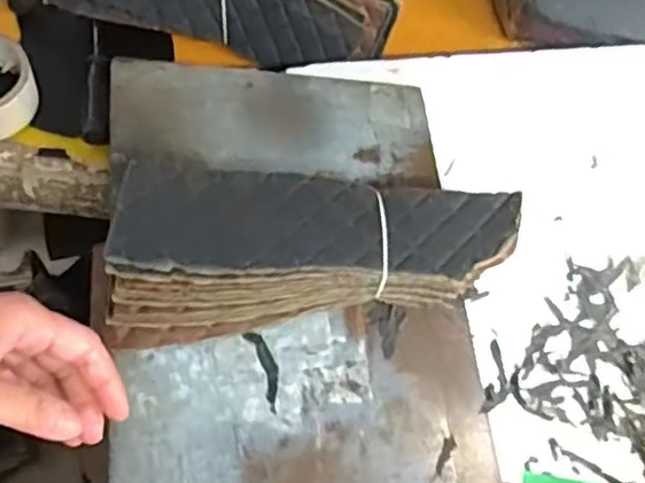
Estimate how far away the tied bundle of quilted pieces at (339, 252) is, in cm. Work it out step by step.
Endpoints: (110, 224), (509, 255)
Real size ≈ 27.3 cm
Size in pixels = sqrt((509 - 110)^2 + (255 - 224)^2) = 400 px
Focal length ≈ 710 px
Distance = focal length * real size / size in pixels = 710 * 27.3 / 400 = 48.5 cm
